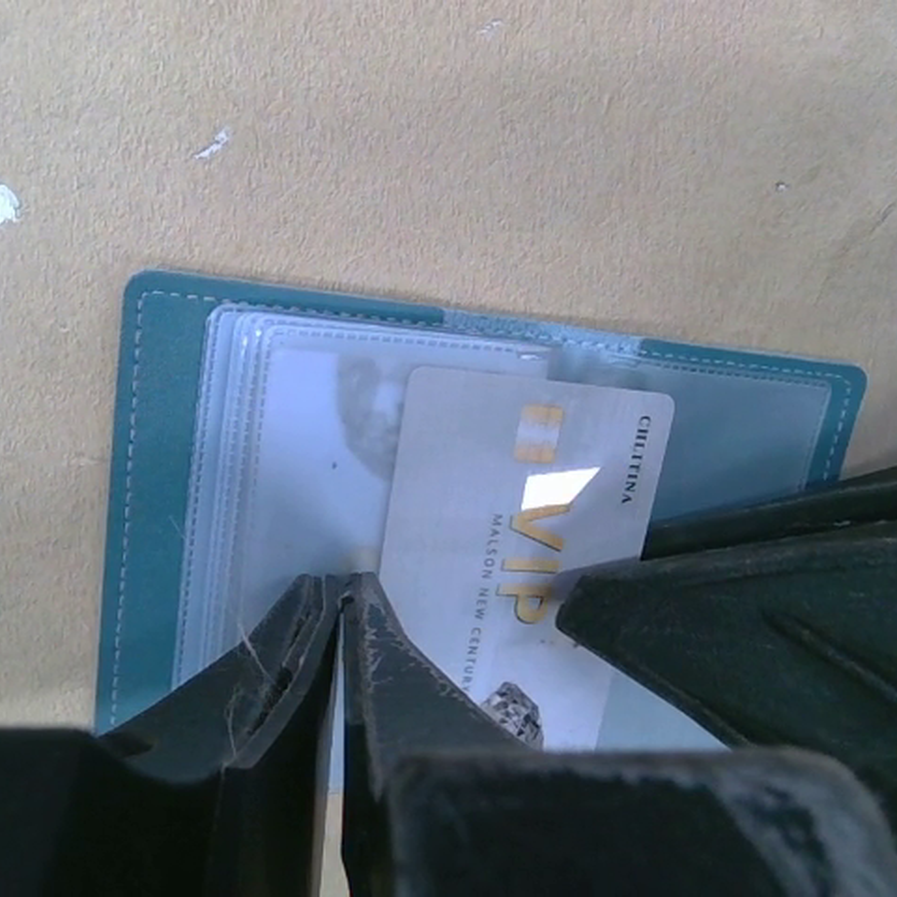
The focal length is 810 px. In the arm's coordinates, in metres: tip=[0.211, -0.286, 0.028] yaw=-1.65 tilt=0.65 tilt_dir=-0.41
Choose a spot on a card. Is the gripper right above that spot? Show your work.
Card: at (529, 456)
Spot straight below the gripper: (322, 561)
Offset right in the picture ≈ 0.040 m
Offset up in the picture ≈ 0.021 m
Picture right, in the arm's axes = (cos(yaw), sin(yaw)) = (cos(-1.65), sin(-1.65)) = (-0.079, -0.997)
Picture up, in the arm's axes = (-sin(yaw), cos(yaw)) = (0.997, -0.079)
Move = offset right × picture right + offset up × picture up = 0.040 × (-0.079, -0.997) + 0.021 × (0.997, -0.079) = (0.018, -0.042) m
Goal = tip + move = (0.211, -0.286) + (0.018, -0.042) = (0.229, -0.328) m
Distance to move = √(0.018² + (-0.042)²) = 0.046 m
Lined up (within 0.02 m)? 0.046 ≥ 0.02, so no
